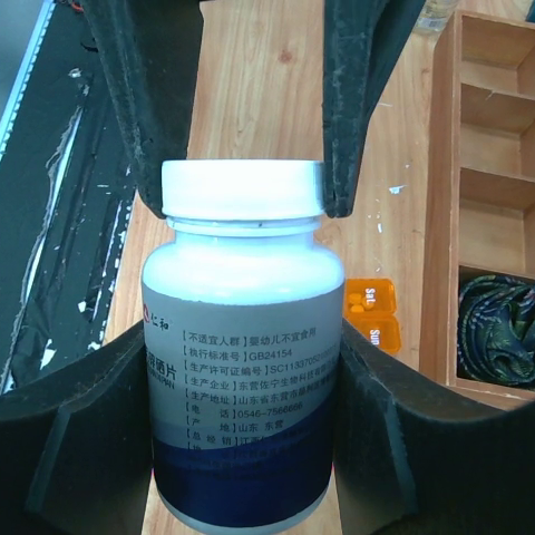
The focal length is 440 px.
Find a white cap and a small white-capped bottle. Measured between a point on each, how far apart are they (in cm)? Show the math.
White cap: pixel (213, 190), depth ≈ 8.7 cm
Small white-capped bottle: pixel (242, 294), depth ≈ 8.6 cm
Gap in the image plane ≈ 2.2 cm
Depth gap = 8.7 − 8.6 = 0.1 cm
Distance = √(gap in the image plane² + depth gap²) = √(2.2² + 0.1²) = 2.2 cm
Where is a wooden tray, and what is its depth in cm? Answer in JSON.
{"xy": [515, 153], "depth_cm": 40.6}
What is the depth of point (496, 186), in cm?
35.9
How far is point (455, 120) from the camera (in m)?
0.36
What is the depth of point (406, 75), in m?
0.43
